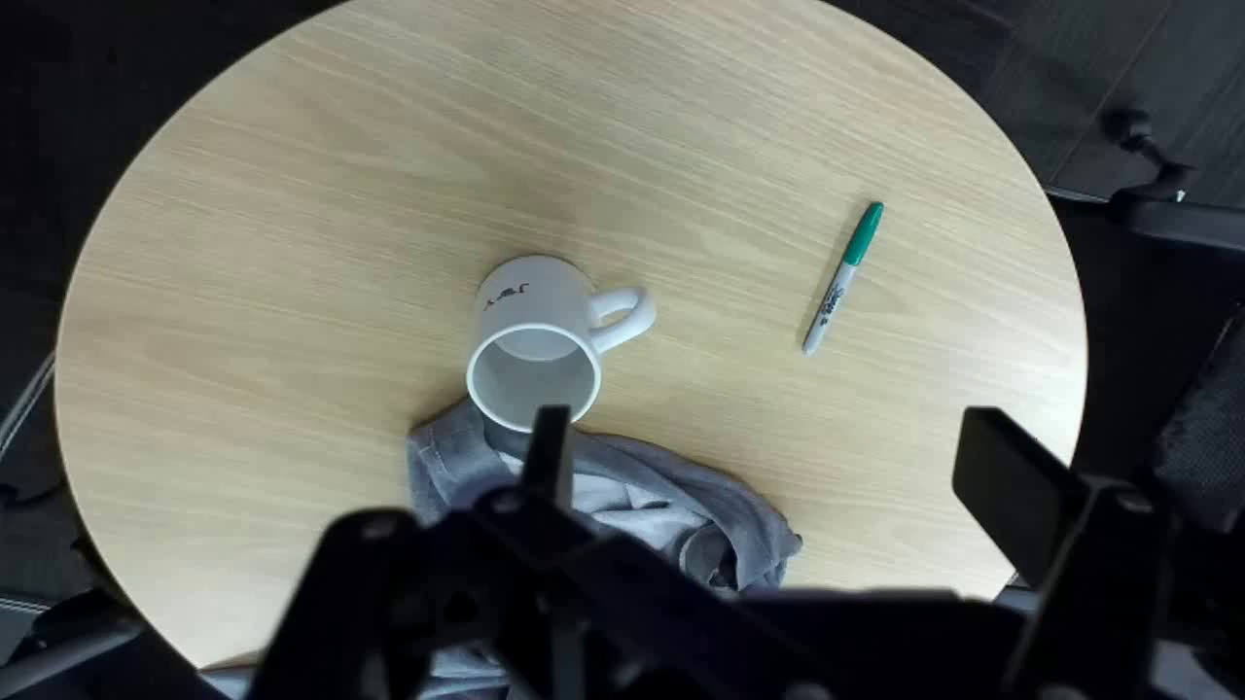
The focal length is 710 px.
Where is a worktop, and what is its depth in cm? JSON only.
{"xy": [293, 244], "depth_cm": 52.6}
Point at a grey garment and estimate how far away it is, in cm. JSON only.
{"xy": [671, 498], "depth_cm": 62.6}
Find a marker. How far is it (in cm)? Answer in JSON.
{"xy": [841, 278], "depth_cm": 56.0}
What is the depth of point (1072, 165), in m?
1.319
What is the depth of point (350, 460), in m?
0.634
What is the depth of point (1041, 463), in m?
0.130
